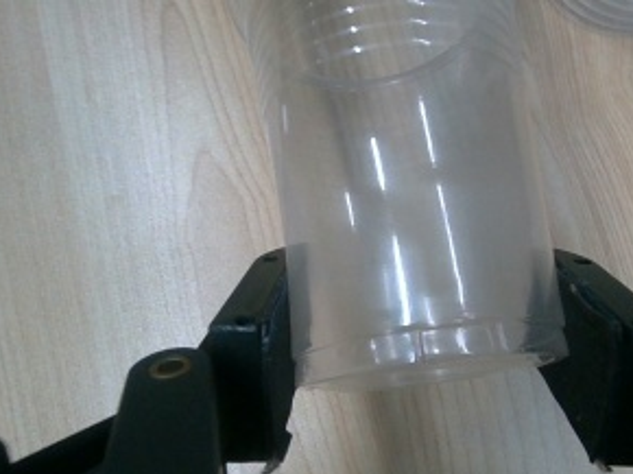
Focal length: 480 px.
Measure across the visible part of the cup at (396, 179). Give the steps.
Physical span ≈ 4.8 cm
Endpoints: (281, 200), (535, 156)
Span in pixels = √((535 − 281)² + (200 − 156)²) = 258 px
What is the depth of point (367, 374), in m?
0.078
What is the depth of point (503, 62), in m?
0.084
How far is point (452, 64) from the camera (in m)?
0.080
